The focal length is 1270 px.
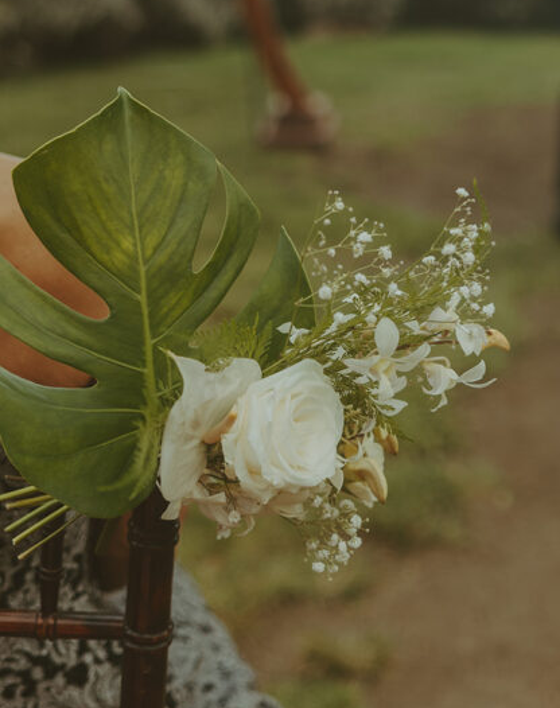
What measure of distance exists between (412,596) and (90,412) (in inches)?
94.1

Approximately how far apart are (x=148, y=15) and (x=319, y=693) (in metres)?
9.27

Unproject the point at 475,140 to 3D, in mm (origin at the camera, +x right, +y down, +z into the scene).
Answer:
(1233, -1345, 7922)

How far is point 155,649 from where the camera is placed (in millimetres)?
1158

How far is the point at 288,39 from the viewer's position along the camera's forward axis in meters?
12.3

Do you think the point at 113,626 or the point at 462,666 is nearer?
the point at 113,626

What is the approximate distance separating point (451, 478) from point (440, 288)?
2844 mm

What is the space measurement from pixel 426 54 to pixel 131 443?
10.7 metres

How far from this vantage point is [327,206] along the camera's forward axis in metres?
1.13

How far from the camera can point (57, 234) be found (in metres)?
1.04

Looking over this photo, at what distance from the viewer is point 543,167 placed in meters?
7.37

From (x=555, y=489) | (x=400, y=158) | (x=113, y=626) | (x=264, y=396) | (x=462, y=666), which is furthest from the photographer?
(x=400, y=158)

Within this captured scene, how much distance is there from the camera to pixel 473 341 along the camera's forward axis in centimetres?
105

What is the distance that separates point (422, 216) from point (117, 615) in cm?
540

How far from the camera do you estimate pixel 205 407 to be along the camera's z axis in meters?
1.02

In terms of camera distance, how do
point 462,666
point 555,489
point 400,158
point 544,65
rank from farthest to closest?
point 544,65 > point 400,158 > point 555,489 > point 462,666

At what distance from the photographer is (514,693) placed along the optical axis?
9.59 feet

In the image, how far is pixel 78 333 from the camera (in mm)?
1062

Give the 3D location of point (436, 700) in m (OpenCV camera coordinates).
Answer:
(0.36, 0.78, 2.91)

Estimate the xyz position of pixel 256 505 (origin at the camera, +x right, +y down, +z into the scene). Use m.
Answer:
(-0.02, 0.12, 1.06)

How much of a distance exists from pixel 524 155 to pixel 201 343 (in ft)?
22.4
